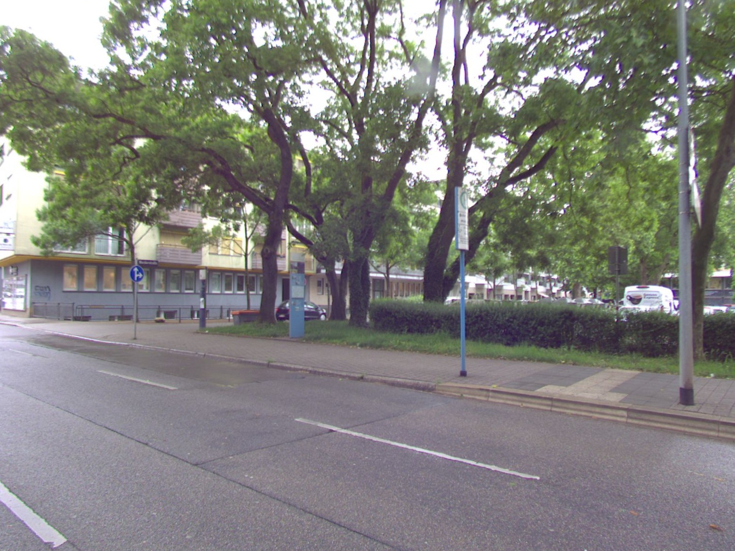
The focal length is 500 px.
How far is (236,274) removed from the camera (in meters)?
44.1

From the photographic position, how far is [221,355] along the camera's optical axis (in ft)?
43.2

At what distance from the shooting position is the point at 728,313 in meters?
11.7

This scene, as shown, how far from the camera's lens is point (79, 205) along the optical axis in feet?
76.0

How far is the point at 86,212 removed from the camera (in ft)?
78.3

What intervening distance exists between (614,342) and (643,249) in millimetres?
45714

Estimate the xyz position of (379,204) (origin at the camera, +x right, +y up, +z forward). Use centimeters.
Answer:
(43, 245, 1791)

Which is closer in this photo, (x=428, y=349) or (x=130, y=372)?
(x=130, y=372)

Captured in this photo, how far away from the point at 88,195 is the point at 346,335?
13.7 metres

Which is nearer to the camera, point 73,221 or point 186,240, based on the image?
point 73,221

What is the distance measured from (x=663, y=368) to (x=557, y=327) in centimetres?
402

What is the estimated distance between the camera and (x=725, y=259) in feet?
172

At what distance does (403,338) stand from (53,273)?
28.0m

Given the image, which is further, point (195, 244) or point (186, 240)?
point (186, 240)

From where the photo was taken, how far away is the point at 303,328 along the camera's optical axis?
16976 millimetres

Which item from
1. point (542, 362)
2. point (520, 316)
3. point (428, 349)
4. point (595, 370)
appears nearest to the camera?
point (595, 370)

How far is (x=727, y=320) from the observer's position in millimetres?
11476

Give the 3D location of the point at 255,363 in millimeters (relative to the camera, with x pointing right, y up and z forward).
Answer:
(-2676, -2044, 11920)

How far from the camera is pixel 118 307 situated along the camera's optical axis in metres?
35.7

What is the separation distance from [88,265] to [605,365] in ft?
111

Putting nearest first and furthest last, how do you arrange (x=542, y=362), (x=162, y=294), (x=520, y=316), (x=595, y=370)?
1. (x=595, y=370)
2. (x=542, y=362)
3. (x=520, y=316)
4. (x=162, y=294)

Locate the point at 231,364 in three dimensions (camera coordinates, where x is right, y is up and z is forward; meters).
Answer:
(-3.32, -2.11, 12.14)

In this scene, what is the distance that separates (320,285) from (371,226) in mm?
39880
